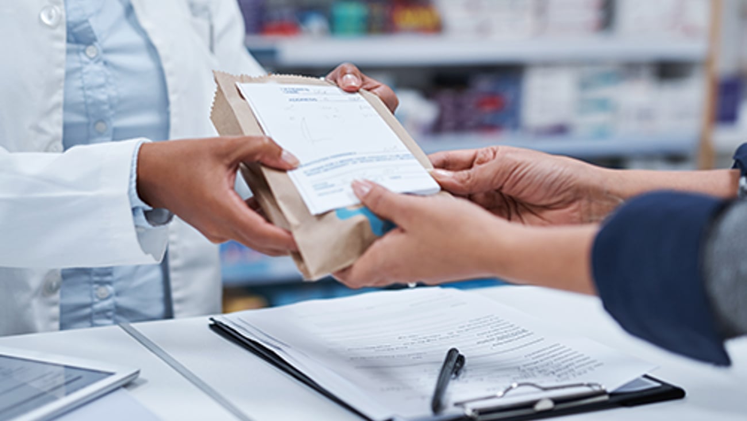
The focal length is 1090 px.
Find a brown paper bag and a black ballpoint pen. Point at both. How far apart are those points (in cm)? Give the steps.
Brown paper bag: at (283, 196), depth ≈ 100.5 cm
Black ballpoint pen: at (445, 377), depth ≈ 94.2 cm
Difference across the image ≈ 21.4 cm
Depth difference = 100.5 − 94.2 = 6.3 cm
Distance = √(difference across the image² + depth difference²) = √(21.4² + 6.3²) = 22.3 cm
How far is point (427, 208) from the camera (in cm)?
96.5
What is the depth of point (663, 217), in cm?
83.1
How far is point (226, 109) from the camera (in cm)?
108.1
